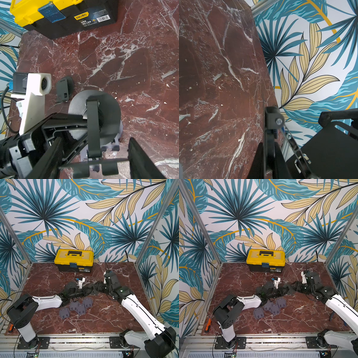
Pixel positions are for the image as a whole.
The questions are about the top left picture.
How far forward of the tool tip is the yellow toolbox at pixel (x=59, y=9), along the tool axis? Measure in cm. around 30 cm
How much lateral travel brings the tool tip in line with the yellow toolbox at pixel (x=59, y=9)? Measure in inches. left by 4 in
